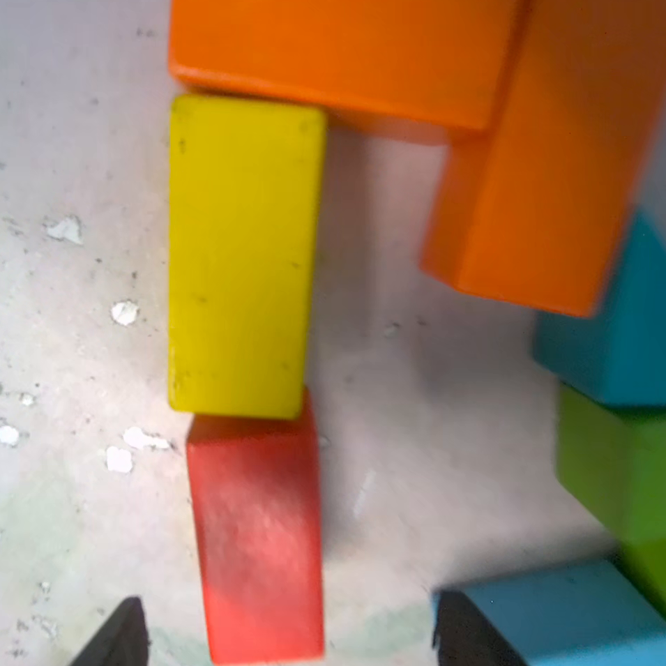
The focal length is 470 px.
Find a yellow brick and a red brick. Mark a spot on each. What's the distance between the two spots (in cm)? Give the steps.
Yellow brick: at (245, 254), depth ≈ 9.3 cm
Red brick: at (257, 537), depth ≈ 10.9 cm
Gap across the image ≈ 5.8 cm
Depth gap = 10.9 - 9.3 = 1.6 cm
Straight-line distance = √(gap across the image² + depth gap²) = √(5.8² + 1.6²) = 6.0 cm
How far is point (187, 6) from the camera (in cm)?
8.0
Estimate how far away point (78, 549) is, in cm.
14.2
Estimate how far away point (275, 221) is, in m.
0.091
